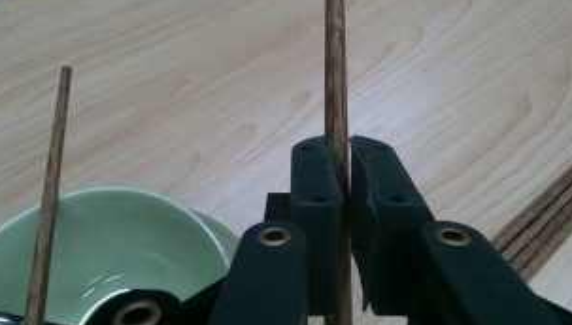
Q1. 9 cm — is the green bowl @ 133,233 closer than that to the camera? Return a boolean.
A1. false

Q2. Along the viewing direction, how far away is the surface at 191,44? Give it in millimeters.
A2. 322

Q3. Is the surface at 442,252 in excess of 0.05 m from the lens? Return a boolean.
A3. true

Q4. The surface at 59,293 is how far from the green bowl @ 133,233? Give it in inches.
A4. 1.8

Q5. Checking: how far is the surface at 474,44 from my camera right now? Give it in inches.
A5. 12.8

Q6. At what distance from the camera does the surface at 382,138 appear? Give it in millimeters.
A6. 280

